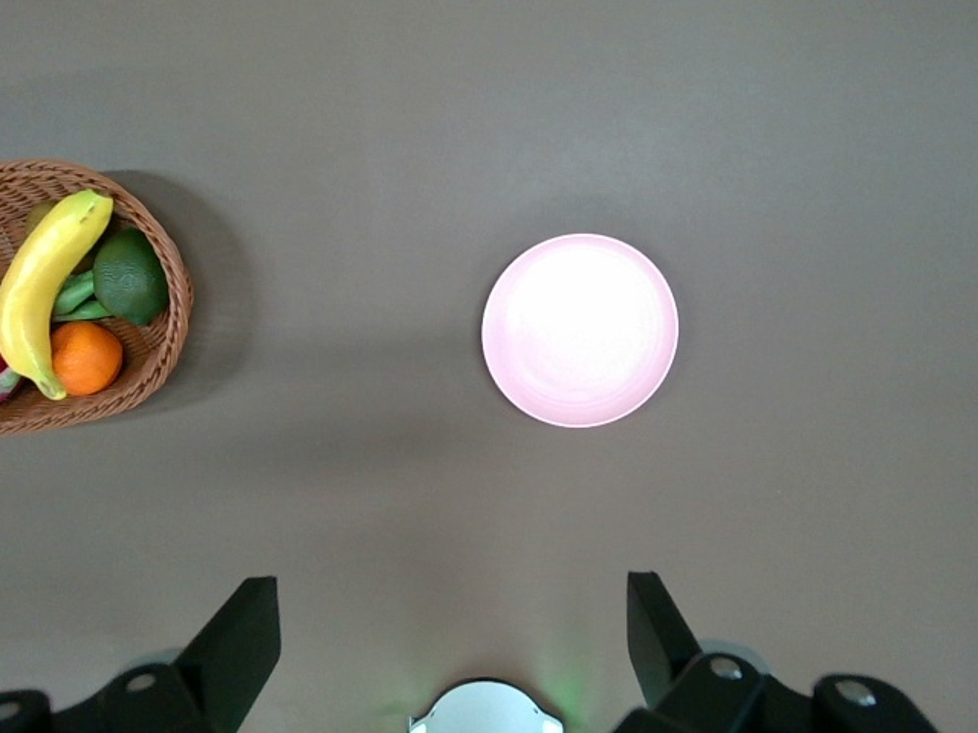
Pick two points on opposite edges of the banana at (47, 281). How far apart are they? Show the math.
Real span ≈ 17.2 cm
Edge pixels: (25, 377), (68, 196)
Span in pixels = √((68 - 25)² + (377 - 196)²) = 186 px
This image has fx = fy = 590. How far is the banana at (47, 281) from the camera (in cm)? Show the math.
Depth = focal length × real span / span in pixels = 590 × 17.2 / 186 = 54.6 cm
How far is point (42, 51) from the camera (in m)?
0.566
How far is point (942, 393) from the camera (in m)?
0.631
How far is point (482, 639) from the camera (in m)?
0.705
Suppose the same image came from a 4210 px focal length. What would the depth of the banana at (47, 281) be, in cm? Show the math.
Depth = focal length × real span / span in pixels = 4210 × 17.2 / 186 = 389.3 cm
